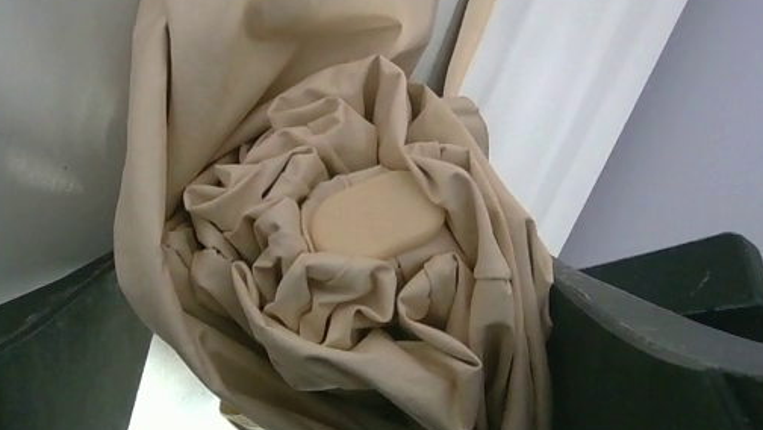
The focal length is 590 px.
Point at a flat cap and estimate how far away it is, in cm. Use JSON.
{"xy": [377, 214], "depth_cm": 10.4}
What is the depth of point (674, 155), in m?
0.686
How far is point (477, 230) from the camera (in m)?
0.101
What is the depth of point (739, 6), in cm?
65.8
